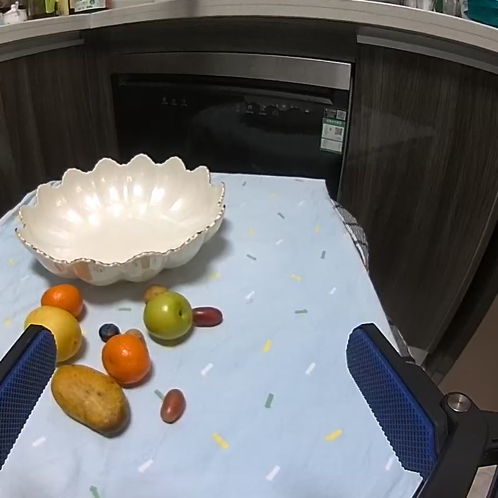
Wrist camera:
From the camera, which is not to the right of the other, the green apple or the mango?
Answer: the mango
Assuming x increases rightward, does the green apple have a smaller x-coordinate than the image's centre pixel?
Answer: yes
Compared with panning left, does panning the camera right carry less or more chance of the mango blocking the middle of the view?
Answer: less
